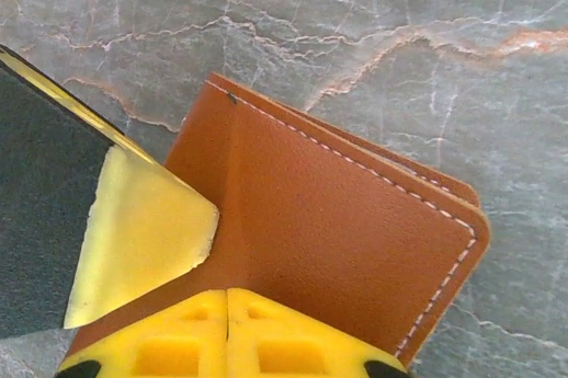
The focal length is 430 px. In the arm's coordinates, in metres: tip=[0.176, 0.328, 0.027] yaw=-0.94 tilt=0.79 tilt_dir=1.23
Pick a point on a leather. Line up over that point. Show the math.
Leather: pixel (336, 224)
Where the gripper would land: (271, 302)
Offset right in the image ≈ 0.023 m
Offset up in the image ≈ 0.019 m
Image right, in the arm's axes = (cos(yaw), sin(yaw)) = (cos(-0.94), sin(-0.94)) = (0.590, -0.808)
Image up, in the arm's axes = (-sin(yaw), cos(yaw)) = (0.808, 0.590)
Move = offset right * image right + offset up * image up = 0.023 * (0.590, -0.808) + 0.019 * (0.808, 0.590) = (0.029, -0.007) m
Goal = tip + move = (0.176, 0.328) + (0.029, -0.007) = (0.205, 0.321) m
Distance to move = sqrt(0.029^2 + (-0.007)^2) = 0.030 m
Lined up to begin with (within 0.02 m)? 0.030 >= 0.02, so no
